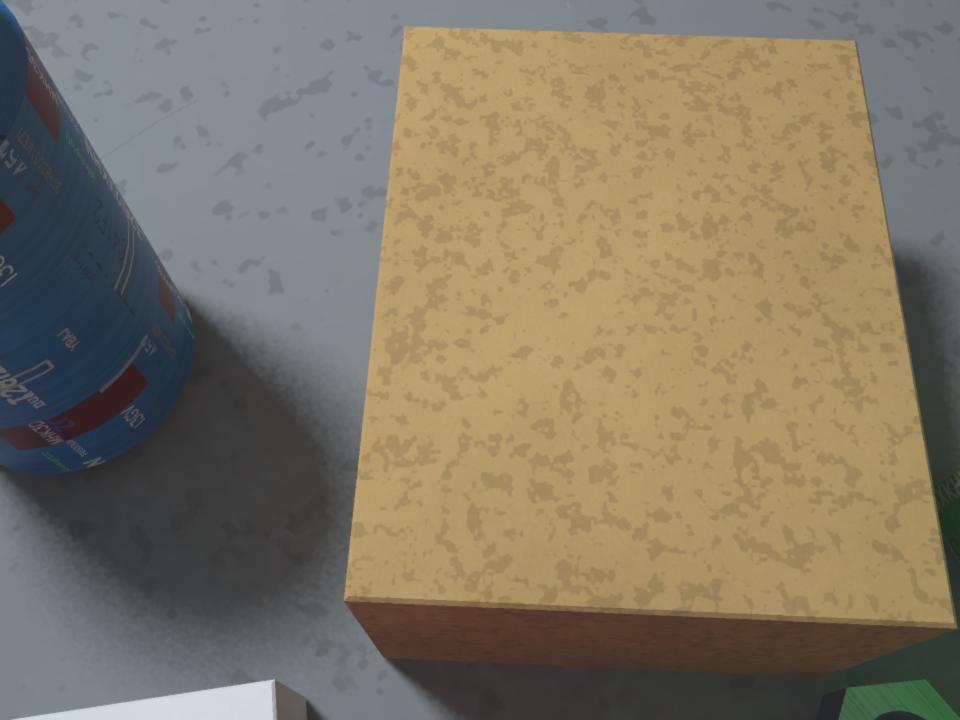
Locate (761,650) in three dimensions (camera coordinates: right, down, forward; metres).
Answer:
(0.059, 0.061, 0.194)

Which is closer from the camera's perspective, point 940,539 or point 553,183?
point 940,539

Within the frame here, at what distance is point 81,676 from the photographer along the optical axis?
23.0 centimetres

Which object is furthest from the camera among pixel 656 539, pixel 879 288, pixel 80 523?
pixel 80 523

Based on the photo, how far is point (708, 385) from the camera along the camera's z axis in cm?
18.2

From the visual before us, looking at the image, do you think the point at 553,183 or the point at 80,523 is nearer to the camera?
the point at 553,183

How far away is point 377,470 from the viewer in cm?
17.5

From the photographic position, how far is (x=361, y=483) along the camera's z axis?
173mm

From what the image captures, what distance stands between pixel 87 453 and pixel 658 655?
0.152 meters

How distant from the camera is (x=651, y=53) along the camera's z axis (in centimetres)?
21.9

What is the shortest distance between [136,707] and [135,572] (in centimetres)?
5.7

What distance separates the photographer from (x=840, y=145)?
20.7 centimetres

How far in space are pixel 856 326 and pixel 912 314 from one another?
10.1 centimetres

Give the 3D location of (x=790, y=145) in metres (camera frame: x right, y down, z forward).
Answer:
(0.070, -0.048, 0.207)

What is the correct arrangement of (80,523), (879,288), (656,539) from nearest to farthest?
(656,539) < (879,288) < (80,523)

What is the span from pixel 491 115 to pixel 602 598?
11.0cm

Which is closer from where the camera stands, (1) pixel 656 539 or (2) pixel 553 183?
(1) pixel 656 539

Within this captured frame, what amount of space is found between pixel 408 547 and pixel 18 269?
0.092m

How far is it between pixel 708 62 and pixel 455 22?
0.132 m

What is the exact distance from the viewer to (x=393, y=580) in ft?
0.544

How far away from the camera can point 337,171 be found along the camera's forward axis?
0.972 ft

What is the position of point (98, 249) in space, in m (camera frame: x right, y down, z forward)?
(-0.082, -0.024, 0.198)

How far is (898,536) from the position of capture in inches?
6.65
